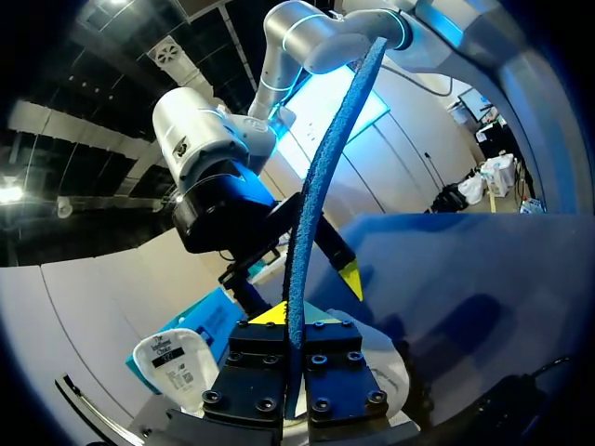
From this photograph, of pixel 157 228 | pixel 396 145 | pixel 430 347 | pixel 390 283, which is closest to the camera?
pixel 430 347

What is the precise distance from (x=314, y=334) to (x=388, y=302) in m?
0.229

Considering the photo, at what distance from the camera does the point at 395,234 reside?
449mm

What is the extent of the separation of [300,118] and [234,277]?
170.0 cm

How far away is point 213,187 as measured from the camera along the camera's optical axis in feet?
0.415

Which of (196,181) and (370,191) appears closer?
(196,181)

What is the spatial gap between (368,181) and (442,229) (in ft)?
6.170

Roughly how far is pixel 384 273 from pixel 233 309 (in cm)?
53.2

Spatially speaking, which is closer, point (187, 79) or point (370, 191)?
point (370, 191)

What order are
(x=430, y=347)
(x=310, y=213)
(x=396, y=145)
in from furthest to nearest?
(x=396, y=145) → (x=430, y=347) → (x=310, y=213)

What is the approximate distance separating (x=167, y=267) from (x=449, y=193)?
3.515 meters

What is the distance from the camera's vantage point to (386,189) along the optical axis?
2.012 metres

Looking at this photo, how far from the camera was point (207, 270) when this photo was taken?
2.564 meters

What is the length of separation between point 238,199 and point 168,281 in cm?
258.5

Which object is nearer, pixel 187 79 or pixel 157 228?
pixel 187 79

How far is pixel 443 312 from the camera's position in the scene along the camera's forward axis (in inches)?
6.23

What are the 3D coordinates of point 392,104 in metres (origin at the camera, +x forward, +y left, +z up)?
(1.816, -1.164, 1.479)

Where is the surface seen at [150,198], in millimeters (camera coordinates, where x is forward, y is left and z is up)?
(5525, 5174, 1030)

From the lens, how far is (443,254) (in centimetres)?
24.3

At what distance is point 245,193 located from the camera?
14.4cm

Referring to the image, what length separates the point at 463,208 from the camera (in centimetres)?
150.6

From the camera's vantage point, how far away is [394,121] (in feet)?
6.125

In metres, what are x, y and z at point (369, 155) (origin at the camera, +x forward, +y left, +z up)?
(1.976, -0.817, 0.798)
